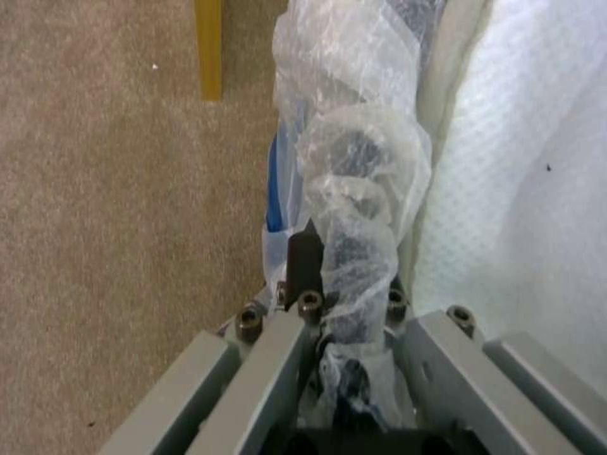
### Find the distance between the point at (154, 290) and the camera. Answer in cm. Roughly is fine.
35

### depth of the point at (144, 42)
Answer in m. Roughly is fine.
0.40

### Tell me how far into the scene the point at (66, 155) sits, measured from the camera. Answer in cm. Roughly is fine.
35

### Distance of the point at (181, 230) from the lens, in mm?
367

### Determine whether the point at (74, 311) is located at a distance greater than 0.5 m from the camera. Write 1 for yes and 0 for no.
0

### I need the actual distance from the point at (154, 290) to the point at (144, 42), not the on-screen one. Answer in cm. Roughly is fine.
24

